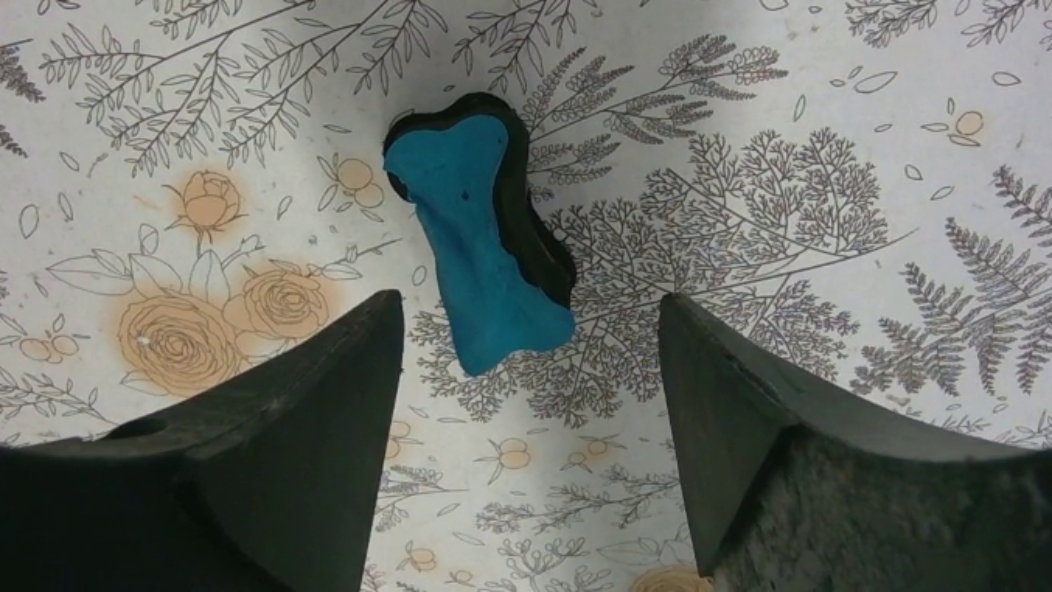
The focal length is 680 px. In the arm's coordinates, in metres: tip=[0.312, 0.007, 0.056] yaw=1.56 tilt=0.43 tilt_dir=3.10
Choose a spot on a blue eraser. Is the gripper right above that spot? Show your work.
Blue eraser: at (505, 266)
Spot straight below the gripper: (529, 225)
Offset right in the picture ≈ -0.006 m
Offset up in the picture ≈ -0.006 m
Picture right, in the arm's axes = (cos(yaw), sin(yaw)) = (cos(1.56), sin(1.56)) = (0.011, 1.000)
Picture up, in the arm's axes = (-sin(yaw), cos(yaw)) = (-1.000, 0.011)
Move = offset right · picture right + offset up · picture up = -0.006 · (0.011, 1.000) + (-0.006) · (-1.000, 0.011) = (0.006, -0.006) m
New position = tip + move = (0.312, 0.007) + (0.006, -0.006) = (0.318, 0.001) m
Length of the move = √(0.006² + (-0.006)²) = 0.008 m
Lined up (within 0.02 m)? 0.008 < 0.02, so yes
